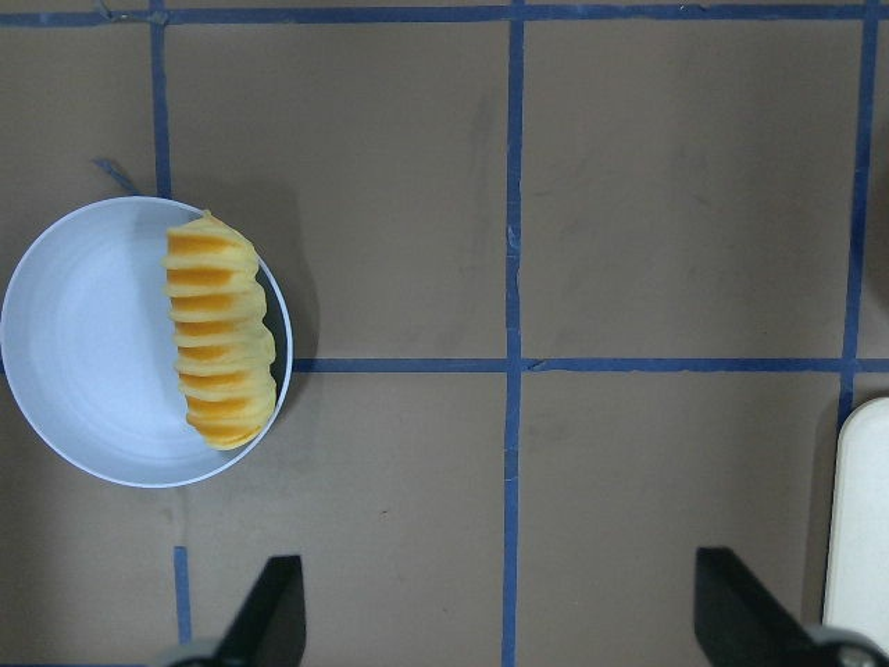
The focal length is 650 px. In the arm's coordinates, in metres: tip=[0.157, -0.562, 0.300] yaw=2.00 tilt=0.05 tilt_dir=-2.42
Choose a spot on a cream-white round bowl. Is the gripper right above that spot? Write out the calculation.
Cream-white round bowl: pixel (88, 346)
Going straight down, the gripper lands at: (472, 388)
Gap right in the image ~ -0.274 m
Gap up in the image ~ 0.035 m
Image right, in the arm's axes = (cos(yaw), sin(yaw)) = (cos(2.00), sin(2.00)) = (-0.416, 0.909)
Image up, in the arm's axes = (-sin(yaw), cos(yaw)) = (-0.909, -0.416)
Move = gap right * image right + gap up * image up = -0.274 * (-0.416, 0.909) + 0.035 * (-0.909, -0.416) = (0.082, -0.264) m
Goal = tip + move = (0.157, -0.562) + (0.082, -0.264) = (0.239, -0.826) m
Length of the move = sqrt(0.082**2 + (-0.264)**2) = 0.276 m
Lined up (within 0.02 m)? 0.276 >= 0.02, so no
